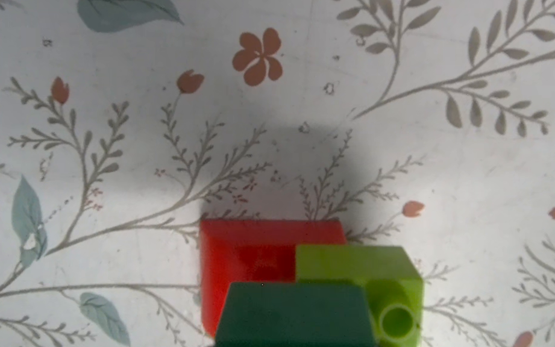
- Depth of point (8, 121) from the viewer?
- 0.135 m.
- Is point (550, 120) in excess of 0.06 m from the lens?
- Yep.
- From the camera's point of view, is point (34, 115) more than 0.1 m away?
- Yep.
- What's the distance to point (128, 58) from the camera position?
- 0.129 m.
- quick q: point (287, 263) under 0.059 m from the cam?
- Nope.
